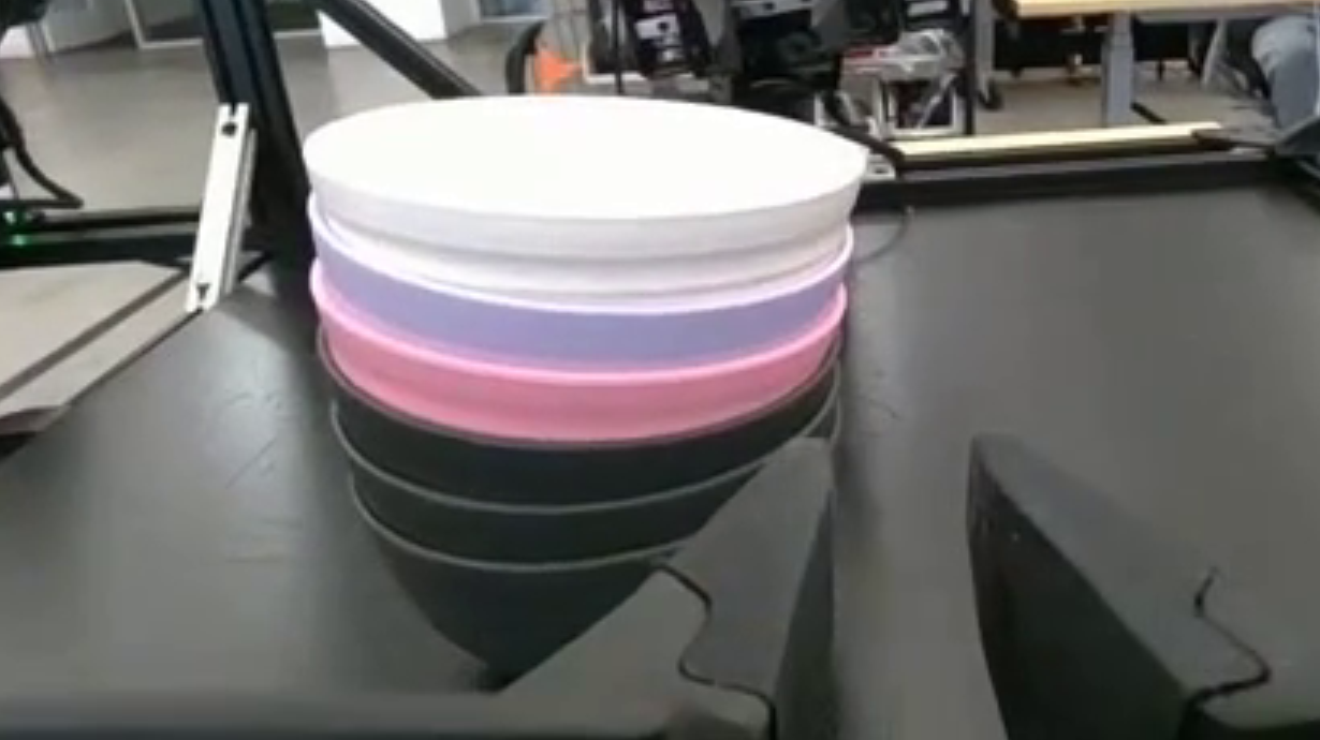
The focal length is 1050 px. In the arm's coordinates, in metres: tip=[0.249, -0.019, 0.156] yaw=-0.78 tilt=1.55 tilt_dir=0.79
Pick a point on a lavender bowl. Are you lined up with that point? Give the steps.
Lavender bowl: at (494, 329)
Where the gripper would land, going straight down: below the picture
Gap right in the picture ≈ -0.081 m
Gap up in the picture ≈ 0.121 m
Picture right, in the arm's axes = (cos(yaw), sin(yaw)) = (cos(-0.78), sin(-0.78)) = (0.711, -0.703)
Picture up, in the arm's axes = (-sin(yaw), cos(yaw)) = (0.703, 0.711)
Move = gap right · picture right + gap up · picture up = -0.081 · (0.711, -0.703) + 0.121 · (0.703, 0.711) = (0.027, 0.143) m
Goal = tip + move = (0.249, -0.019) + (0.027, 0.143) = (0.276, 0.124) m
Length of the move = √(0.027² + 0.143²) = 0.146 m
Lined up (within 0.02 m)? 0.146 ≥ 0.02, so no
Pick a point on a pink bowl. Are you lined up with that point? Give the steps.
Pink bowl: at (465, 394)
Where the gripper would land, going straight down: below the picture
Gap right in the picture ≈ -0.091 m
Gap up in the picture ≈ 0.124 m
Picture right, in the arm's axes = (cos(yaw), sin(yaw)) = (cos(-0.78), sin(-0.78)) = (0.711, -0.703)
Picture up, in the arm's axes = (-sin(yaw), cos(yaw)) = (0.703, 0.711)
Move = gap right · picture right + gap up · picture up = -0.091 · (0.711, -0.703) + 0.124 · (0.703, 0.711) = (0.022, 0.152) m
Goal = tip + move = (0.249, -0.019) + (0.022, 0.152) = (0.271, 0.133) m
Length of the move = √(0.022² + 0.152²) = 0.154 m
Lined up (within 0.02 m)? 0.154 ≥ 0.02, so no
